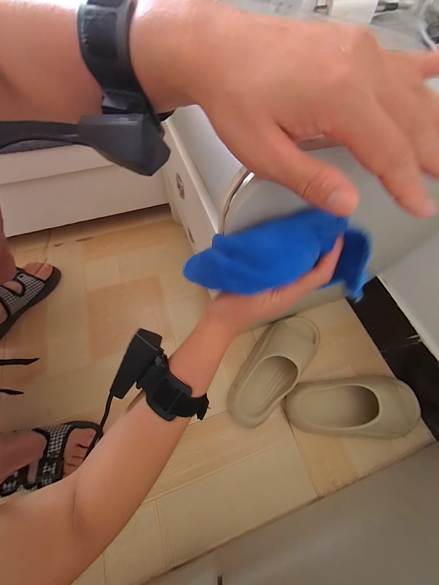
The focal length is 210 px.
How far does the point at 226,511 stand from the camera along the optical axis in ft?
1.263

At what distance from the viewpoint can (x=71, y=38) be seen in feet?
0.486

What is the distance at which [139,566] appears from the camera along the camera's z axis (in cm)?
35.8

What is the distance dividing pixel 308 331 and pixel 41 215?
2.414ft

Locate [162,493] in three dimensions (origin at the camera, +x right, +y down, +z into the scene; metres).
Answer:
(-0.110, 0.388, 0.411)

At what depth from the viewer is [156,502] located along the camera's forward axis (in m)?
0.403

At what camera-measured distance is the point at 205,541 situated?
0.365 m

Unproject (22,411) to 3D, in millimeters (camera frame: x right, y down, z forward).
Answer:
(-413, 249, 447)

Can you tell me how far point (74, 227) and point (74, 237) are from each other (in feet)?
0.106

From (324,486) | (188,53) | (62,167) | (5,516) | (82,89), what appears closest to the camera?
(188,53)

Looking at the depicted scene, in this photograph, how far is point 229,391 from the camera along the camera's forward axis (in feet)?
1.571

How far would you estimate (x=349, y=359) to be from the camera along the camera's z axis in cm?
52.9

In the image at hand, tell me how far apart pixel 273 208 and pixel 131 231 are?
2.069 feet

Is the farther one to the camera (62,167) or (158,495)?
(62,167)

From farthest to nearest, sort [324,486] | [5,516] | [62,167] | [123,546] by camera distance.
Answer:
1. [62,167]
2. [324,486]
3. [123,546]
4. [5,516]

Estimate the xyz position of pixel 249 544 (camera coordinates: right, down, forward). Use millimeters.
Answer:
(52, 429, 362)

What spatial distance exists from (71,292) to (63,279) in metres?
0.056

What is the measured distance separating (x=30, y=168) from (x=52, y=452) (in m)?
0.558

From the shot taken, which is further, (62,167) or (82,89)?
(62,167)

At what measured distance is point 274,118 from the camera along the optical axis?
0.352ft

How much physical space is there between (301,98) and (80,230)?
0.748 m

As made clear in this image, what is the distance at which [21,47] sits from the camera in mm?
159

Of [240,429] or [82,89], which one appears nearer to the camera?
[82,89]
